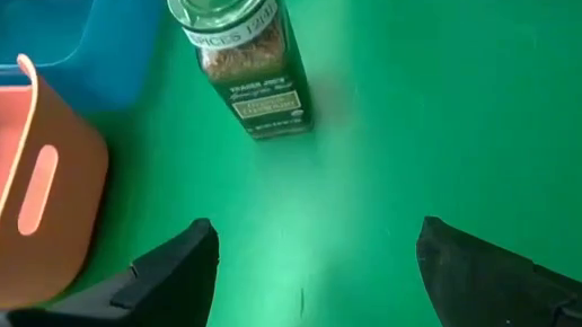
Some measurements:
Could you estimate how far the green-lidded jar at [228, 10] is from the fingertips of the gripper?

93 mm

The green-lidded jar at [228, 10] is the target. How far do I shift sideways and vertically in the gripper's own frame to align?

left by 31 mm and up by 67 mm

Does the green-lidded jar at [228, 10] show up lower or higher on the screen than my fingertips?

higher

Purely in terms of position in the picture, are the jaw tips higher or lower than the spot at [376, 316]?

higher

